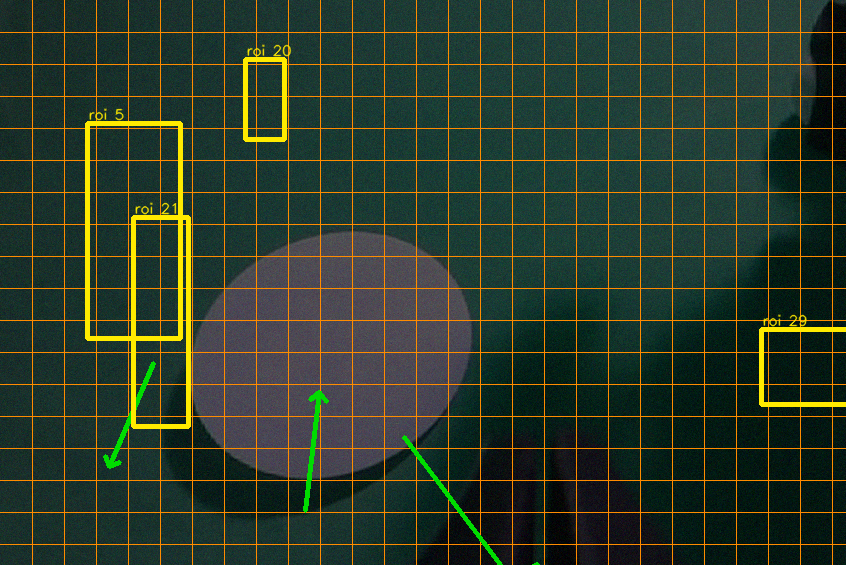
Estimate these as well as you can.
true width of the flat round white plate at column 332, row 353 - 4.6 inches.
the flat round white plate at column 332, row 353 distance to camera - 15.1 inches.
